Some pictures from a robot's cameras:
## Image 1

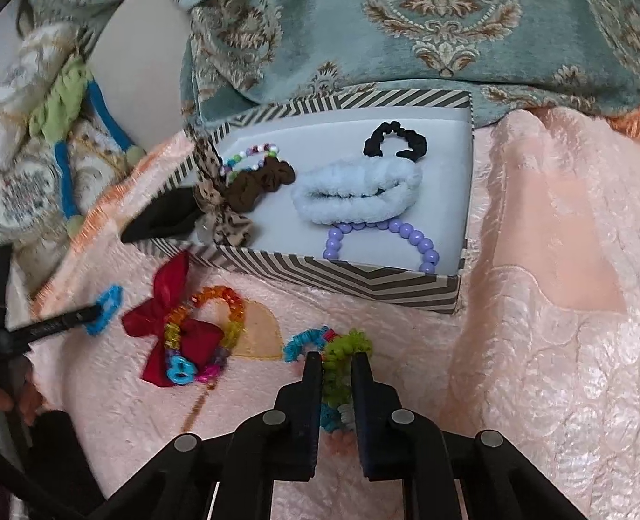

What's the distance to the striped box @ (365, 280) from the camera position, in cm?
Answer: 14.2
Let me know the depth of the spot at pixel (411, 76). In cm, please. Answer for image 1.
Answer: 29.6
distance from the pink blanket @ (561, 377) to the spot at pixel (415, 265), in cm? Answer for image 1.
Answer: 10.4
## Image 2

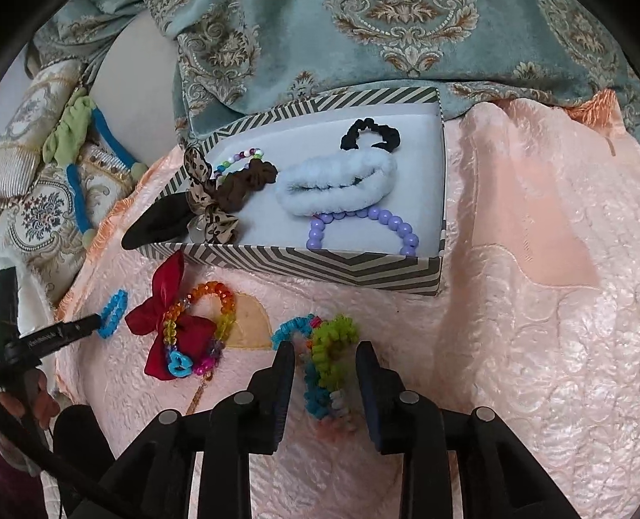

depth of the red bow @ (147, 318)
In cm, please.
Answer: 16.7
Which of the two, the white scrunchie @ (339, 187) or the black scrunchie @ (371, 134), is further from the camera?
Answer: black scrunchie
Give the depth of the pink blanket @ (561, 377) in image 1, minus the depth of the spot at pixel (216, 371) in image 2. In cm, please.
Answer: -5.2
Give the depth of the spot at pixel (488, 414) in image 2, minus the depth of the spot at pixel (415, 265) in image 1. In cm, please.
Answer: -10.5
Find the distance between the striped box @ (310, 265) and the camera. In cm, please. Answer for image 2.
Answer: 13.9
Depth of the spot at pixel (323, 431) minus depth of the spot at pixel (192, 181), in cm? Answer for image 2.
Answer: -15.0
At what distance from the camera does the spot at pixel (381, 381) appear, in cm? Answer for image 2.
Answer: 8.3
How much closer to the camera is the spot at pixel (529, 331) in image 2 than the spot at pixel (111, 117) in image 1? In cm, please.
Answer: 53.6
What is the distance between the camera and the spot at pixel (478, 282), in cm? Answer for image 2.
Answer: 10.1
